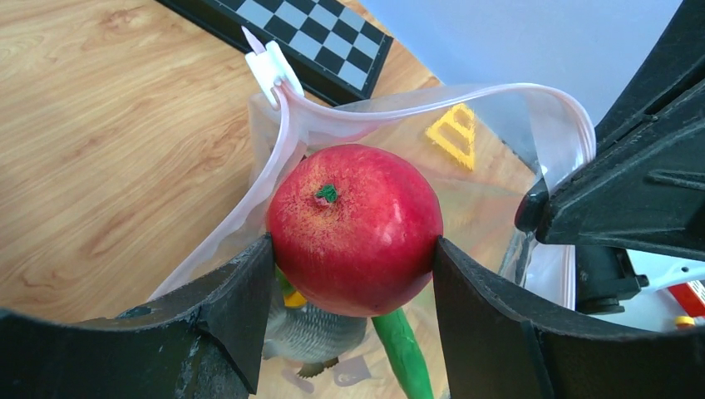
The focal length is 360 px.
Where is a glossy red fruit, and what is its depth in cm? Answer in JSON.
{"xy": [356, 220], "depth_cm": 12.9}
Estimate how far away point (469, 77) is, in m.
0.683
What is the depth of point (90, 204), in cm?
31.3
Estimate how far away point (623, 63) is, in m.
0.545
